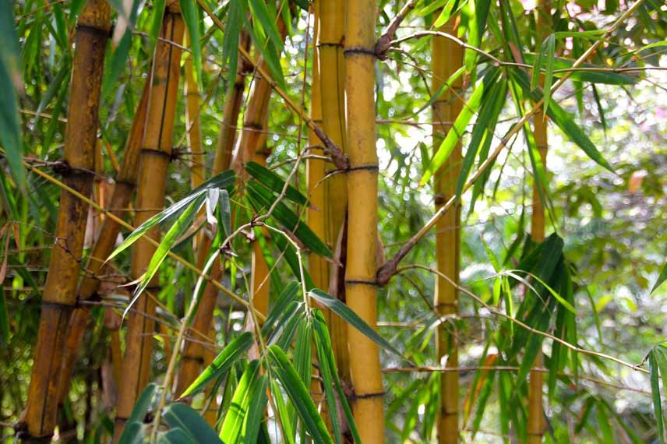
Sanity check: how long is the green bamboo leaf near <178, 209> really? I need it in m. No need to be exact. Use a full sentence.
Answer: The object referred to as the green bamboo leaf near <178, 209> is roughly 0.3 m long.
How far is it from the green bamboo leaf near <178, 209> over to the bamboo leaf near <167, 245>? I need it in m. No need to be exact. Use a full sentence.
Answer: The distance from the green bamboo leaf near <178, 209> to the bamboo leaf near <167, 245> is 0.1 m.
